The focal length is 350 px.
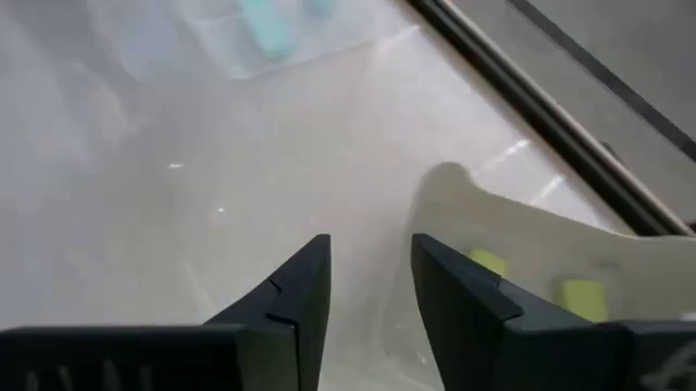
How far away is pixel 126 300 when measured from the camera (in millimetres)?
278

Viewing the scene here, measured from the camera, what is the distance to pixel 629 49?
143.8 cm

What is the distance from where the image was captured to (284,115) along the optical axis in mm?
341

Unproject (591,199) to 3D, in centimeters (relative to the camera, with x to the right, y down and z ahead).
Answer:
(22.2, 0.6, 31.8)

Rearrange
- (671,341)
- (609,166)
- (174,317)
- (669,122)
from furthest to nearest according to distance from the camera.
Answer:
(669,122) → (609,166) → (174,317) → (671,341)

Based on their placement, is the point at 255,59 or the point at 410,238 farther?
the point at 255,59

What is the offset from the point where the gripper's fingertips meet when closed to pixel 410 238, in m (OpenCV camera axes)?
(0.044, 0.020, 0.190)

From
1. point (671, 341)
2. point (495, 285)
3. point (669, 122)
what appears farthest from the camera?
point (669, 122)

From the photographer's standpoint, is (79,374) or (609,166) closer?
(79,374)

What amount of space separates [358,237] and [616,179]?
233 millimetres

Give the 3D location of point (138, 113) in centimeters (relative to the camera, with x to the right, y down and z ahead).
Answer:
(-19.9, -7.6, 33.9)

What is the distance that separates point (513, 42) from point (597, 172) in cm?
137.6

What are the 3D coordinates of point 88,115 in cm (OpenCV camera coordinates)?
(-24.6, -7.4, 33.8)

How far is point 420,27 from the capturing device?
38.4 centimetres

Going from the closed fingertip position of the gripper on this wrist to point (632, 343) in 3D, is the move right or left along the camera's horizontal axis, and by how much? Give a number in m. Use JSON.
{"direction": "right", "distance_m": 0.020}

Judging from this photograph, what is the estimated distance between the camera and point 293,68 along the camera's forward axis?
360 millimetres

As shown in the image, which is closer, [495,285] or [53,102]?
[495,285]

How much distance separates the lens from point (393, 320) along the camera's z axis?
0.909ft

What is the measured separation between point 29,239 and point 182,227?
0.415 ft

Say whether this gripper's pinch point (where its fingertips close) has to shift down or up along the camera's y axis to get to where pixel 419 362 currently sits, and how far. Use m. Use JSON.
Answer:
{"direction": "down", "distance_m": 0.109}

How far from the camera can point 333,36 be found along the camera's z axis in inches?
14.75

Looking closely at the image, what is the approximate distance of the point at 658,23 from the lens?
4.813ft

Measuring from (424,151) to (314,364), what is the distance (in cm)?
27.6

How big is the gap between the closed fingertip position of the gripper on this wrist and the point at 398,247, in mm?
194

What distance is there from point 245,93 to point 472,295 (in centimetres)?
32.5

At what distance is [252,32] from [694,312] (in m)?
0.43

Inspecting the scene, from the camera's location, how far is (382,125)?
0.34 meters
